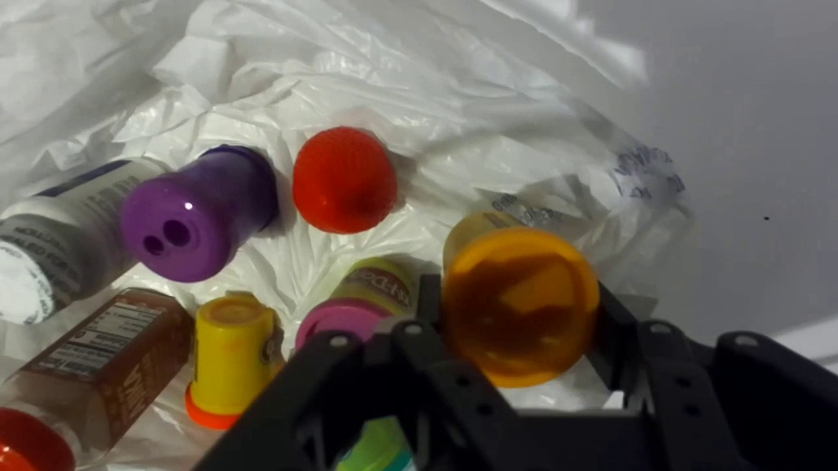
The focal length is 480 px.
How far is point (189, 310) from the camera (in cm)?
26.9
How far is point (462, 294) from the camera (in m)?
0.141
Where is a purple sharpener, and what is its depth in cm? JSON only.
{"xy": [196, 216], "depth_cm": 18.2}
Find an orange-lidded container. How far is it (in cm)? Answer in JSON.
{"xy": [520, 307], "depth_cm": 14.3}
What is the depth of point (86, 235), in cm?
18.8
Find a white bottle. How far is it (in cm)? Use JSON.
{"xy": [66, 236], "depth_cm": 18.2}
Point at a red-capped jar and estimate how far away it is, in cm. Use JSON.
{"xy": [105, 373], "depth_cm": 22.1}
